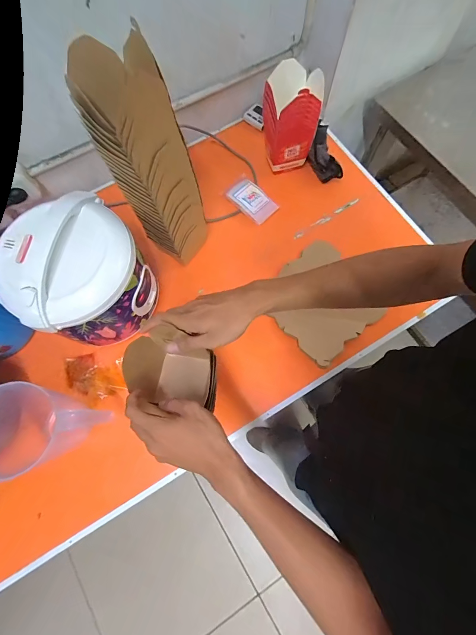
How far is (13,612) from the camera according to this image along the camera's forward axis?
1.322m

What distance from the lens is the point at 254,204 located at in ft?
2.581

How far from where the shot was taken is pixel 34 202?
689 mm

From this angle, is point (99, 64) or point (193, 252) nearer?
point (99, 64)

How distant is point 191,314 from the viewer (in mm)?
422

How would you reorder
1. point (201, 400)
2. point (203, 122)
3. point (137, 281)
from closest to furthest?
1. point (201, 400)
2. point (137, 281)
3. point (203, 122)

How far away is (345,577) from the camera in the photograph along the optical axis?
1.036ft

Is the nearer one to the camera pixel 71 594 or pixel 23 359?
pixel 23 359

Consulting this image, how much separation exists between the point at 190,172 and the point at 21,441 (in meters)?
0.626

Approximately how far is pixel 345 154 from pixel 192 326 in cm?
73.1

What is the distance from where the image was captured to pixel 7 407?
0.583m

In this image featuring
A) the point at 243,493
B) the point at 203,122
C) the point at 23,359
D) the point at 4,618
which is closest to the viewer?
the point at 243,493

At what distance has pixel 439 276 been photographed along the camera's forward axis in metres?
0.364

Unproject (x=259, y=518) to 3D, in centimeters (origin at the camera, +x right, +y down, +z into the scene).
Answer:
(2.5, 23.3, 34.4)

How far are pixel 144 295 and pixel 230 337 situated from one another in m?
0.276

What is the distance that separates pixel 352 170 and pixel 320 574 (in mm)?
871

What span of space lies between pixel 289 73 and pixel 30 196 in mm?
632

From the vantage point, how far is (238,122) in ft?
2.826

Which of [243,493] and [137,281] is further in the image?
[137,281]

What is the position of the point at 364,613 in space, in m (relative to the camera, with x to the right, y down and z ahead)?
(0.127, 0.298, 0.298)

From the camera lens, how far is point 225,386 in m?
0.665

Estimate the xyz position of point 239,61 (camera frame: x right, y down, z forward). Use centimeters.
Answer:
(0.3, -62.7, 72.7)

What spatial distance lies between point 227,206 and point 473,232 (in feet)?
4.162
